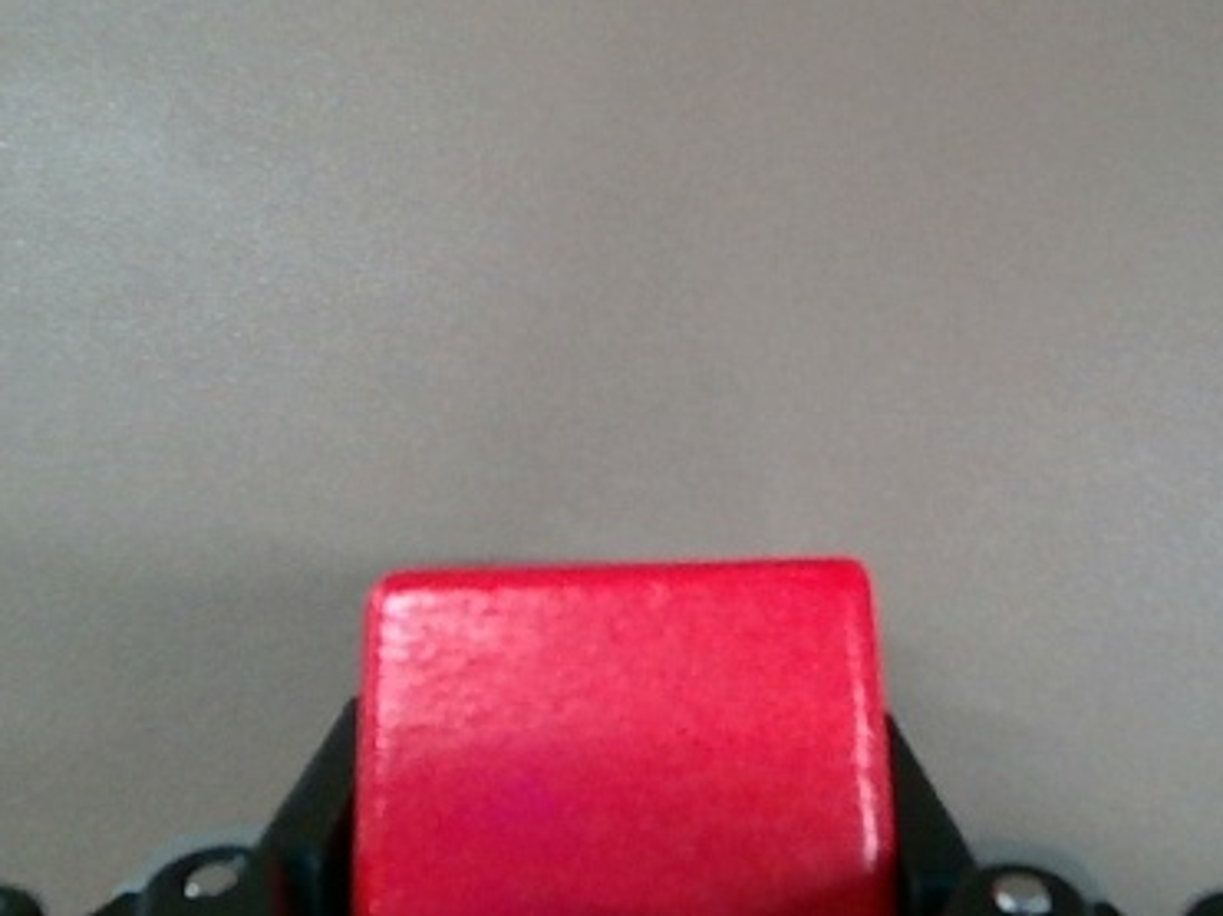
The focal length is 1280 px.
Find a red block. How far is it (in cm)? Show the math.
Pixel: (627, 841)
Endpoints: (357, 828), (891, 828)
Span in the image = 891 - 357 = 534 px
Actual span ≈ 5.2 cm
Depth = focal length * actual span / span in the image = 1280 * 5.2 / 534 = 12.5 cm
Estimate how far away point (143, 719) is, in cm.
20.2
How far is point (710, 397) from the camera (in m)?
0.22
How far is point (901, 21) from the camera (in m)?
0.24
